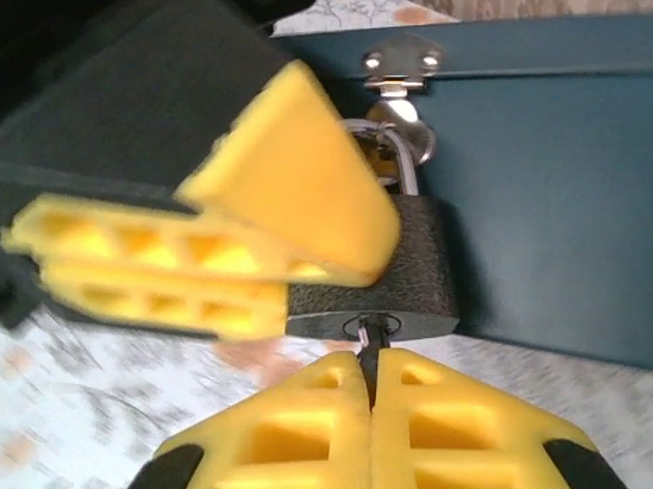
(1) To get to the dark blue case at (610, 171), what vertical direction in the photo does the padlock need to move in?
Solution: Up.
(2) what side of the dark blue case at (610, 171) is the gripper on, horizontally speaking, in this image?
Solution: Left.
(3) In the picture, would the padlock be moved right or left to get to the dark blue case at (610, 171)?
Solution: Right.
